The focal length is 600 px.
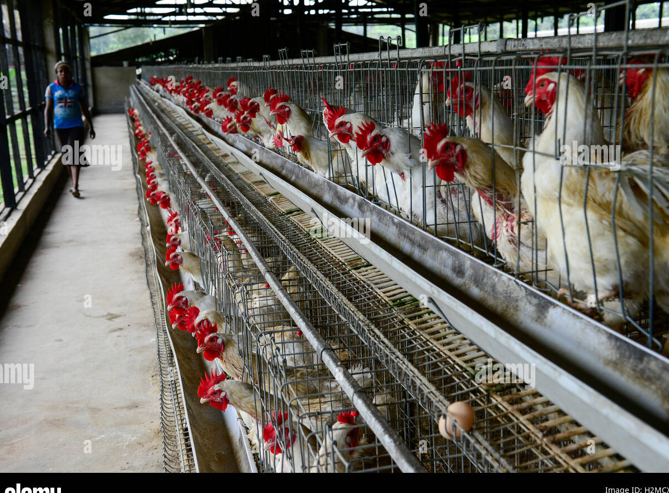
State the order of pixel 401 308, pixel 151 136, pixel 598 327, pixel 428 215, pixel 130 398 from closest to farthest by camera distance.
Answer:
pixel 598 327, pixel 401 308, pixel 428 215, pixel 130 398, pixel 151 136

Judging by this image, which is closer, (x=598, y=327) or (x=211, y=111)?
(x=598, y=327)

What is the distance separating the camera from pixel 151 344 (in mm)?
4163

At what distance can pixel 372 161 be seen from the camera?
2.37 m

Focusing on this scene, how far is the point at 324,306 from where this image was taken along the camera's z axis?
7.18 feet

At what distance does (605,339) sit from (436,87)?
1.78 m

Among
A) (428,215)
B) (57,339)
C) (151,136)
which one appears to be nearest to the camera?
(428,215)

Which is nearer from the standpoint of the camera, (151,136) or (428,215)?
(428,215)

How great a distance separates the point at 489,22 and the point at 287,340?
1980cm

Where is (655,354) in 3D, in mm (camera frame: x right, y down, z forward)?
(509, 171, 949)

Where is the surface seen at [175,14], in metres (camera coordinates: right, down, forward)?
(-4.99, -7.28, 19.10)

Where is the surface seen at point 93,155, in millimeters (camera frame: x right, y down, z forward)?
(-4949, -1863, 12426)

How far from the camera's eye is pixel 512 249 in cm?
174

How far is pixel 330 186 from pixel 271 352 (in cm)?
101

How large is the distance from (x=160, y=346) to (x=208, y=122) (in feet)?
10.6

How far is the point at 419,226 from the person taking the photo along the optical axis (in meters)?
2.14

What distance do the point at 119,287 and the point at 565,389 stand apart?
15.8 ft

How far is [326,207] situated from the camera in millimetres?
2466

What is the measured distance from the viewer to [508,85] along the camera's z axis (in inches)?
119

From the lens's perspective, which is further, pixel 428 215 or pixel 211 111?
pixel 211 111

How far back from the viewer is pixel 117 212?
789cm

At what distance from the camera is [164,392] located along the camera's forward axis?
300 centimetres

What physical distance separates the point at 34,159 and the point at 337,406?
9432 mm
